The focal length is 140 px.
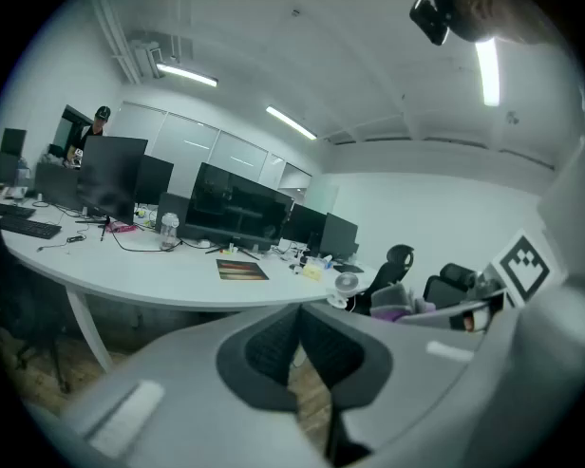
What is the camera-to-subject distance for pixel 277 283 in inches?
27.84

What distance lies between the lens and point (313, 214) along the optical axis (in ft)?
5.220

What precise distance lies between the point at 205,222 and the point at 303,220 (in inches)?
39.39

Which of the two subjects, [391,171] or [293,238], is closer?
[293,238]

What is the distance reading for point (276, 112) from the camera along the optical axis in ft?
7.660

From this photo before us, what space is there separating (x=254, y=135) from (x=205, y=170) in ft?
10.507

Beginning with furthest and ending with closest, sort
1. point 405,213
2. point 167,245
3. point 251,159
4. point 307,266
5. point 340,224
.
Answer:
1. point 251,159
2. point 405,213
3. point 340,224
4. point 307,266
5. point 167,245

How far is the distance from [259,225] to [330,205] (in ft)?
10.409

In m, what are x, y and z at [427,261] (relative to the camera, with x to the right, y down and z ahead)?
(2.369, 0.489, 1.910)

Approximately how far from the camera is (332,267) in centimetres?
128.2

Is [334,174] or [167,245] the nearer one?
[167,245]

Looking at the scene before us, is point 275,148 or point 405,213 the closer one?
point 405,213

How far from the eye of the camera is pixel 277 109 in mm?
2294

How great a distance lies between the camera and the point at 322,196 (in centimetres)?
405.0

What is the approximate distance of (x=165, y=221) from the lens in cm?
57.3

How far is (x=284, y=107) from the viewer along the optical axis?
288.7 cm

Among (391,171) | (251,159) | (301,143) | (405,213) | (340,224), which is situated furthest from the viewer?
(301,143)

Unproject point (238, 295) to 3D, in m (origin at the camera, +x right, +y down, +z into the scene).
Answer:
(-0.207, 0.237, 0.510)

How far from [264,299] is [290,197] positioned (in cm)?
72.0

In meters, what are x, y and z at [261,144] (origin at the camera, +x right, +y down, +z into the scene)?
(-0.791, -2.248, 3.239)

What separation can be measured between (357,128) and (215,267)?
4.297m

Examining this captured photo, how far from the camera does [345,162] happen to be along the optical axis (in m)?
3.709

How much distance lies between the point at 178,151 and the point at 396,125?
15.917ft
